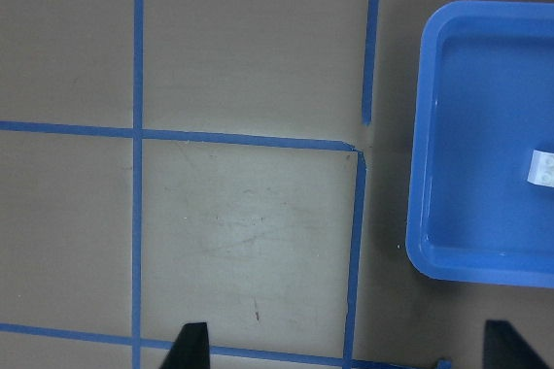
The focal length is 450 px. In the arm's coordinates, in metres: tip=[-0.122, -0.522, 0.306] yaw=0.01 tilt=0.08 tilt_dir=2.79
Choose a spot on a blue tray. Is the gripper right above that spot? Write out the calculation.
Blue tray: pixel (519, 78)
Going straight down, the gripper lands at: (351, 194)
Error right in the image ≈ 0.167 m
Error up in the image ≈ 0.113 m
Image right, in the arm's axes = (cos(yaw), sin(yaw)) = (cos(0.01), sin(0.01)) = (1.000, 0.010)
Image up, in the arm's axes = (-sin(yaw), cos(yaw)) = (-0.010, 1.000)
Move = error right × image right + error up × image up = 0.167 × (1.000, 0.010) + 0.113 × (-0.010, 1.000) = (0.166, 0.115) m
Target = tip + move = (-0.122, -0.522) + (0.166, 0.115) = (0.044, -0.407) m
Length of the move = √(0.166² + 0.115²) = 0.202 m
Lined up (within 0.02 m)? 0.202 ≥ 0.02, so no
